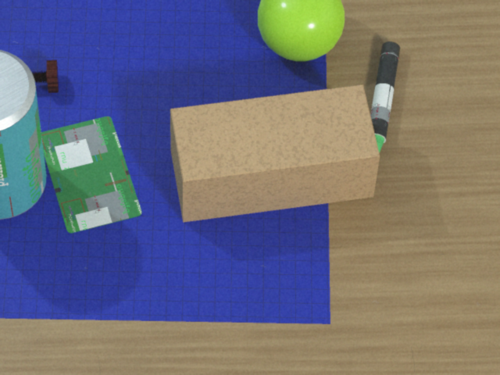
Query: Find the distance between the spot at pixel column 474, row 369 and the box near column 273, row 152. In m, please.
Result: Around 0.20 meters
Query: I'd like the distance from the camera to the marker near column 384, row 91. In m, please.
Result: Around 1.44 meters
Query: Report the depth value at the box near column 273, row 152. In m, please.
Result: Around 1.36 meters
Query: Has the spot at pixel column 313, row 134 got more than 3 meters of space between it and the camera? Write 1 for yes and 0 for no.
Result: 0
Query: Can you measure the marker near column 384, row 91 to the card near column 90, row 174, in m?
Result: Around 0.22 meters
Query: Judging from the image, how far is the spot at pixel column 111, row 170 from the spot at pixel column 114, row 216, in m?
Result: Around 0.04 meters
Query: What's the distance to the card near column 90, row 174 from the camera position, in m?
Result: Around 1.41 meters
Query: Now find how far the spot at pixel column 313, row 134 is from the spot at pixel column 137, row 218. In m, please.
Result: Around 0.14 meters
